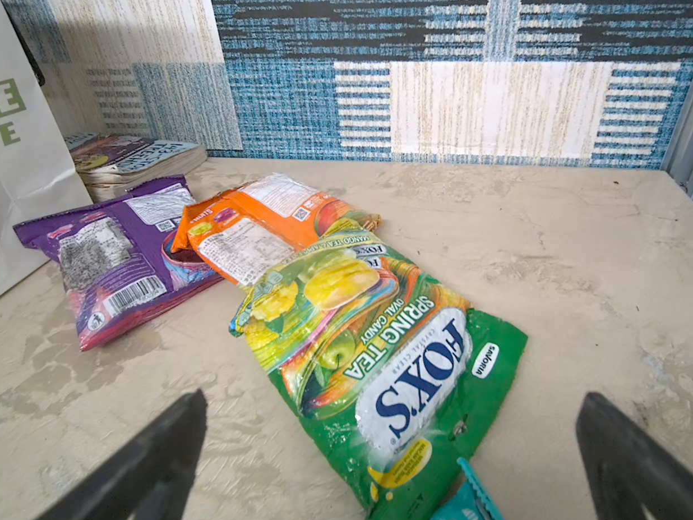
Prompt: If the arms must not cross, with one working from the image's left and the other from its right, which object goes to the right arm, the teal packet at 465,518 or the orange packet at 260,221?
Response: The teal packet

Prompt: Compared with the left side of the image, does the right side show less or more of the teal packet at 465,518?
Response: More

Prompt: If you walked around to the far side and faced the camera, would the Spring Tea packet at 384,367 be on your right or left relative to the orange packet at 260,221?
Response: Left

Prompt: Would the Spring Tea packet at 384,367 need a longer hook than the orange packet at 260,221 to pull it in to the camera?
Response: No

